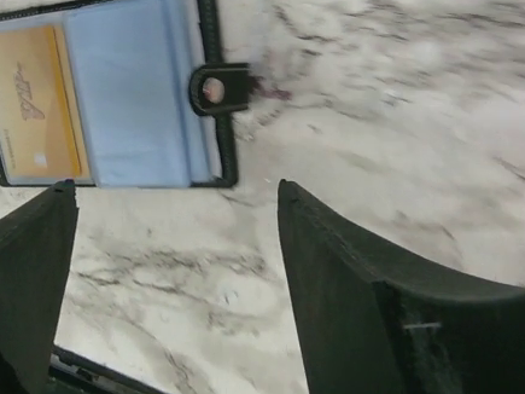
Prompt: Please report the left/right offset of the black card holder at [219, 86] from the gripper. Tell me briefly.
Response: 16 mm right.

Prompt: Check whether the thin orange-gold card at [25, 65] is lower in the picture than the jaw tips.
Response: No.

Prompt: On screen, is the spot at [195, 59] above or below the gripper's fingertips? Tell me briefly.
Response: The spot at [195, 59] appears above the gripper's fingertips in the shot.

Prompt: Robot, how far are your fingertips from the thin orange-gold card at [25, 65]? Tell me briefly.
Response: About 158 mm.

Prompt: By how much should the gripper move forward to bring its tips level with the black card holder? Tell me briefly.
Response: Estimated 60 mm.

